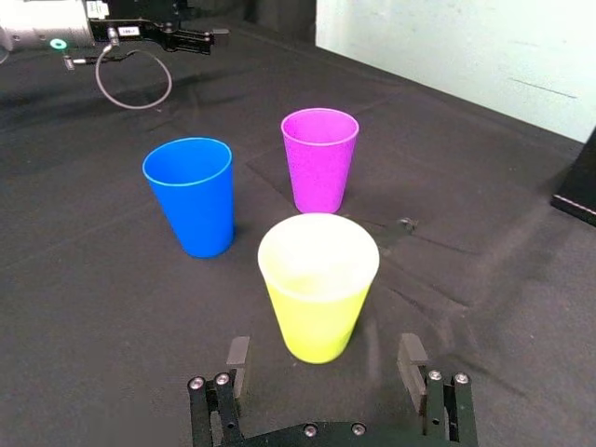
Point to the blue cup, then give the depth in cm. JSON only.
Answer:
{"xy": [191, 206], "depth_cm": 25.6}

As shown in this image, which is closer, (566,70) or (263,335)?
(263,335)

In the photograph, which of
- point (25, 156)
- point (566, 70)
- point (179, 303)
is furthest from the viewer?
point (566, 70)

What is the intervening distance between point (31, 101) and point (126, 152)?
0.23 metres

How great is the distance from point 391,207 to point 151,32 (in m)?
0.34

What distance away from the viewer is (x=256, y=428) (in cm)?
20.8

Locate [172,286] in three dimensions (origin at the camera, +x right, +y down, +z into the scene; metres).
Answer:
(-0.100, 0.044, 0.284)

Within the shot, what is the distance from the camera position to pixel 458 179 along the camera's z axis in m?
0.39

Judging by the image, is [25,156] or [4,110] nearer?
[25,156]

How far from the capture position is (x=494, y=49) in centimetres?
70.9

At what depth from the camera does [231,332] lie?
0.25 m

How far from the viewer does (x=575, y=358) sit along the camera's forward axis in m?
0.24

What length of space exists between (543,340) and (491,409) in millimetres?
69

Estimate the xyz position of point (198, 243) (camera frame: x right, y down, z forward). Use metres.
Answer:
(-0.081, 0.011, 0.290)

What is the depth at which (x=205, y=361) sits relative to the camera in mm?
238

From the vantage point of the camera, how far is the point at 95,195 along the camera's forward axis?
369 mm

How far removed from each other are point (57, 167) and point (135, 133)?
9.8 cm

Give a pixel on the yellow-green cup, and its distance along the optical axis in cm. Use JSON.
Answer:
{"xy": [318, 280], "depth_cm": 24.0}

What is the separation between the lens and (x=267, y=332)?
254 mm
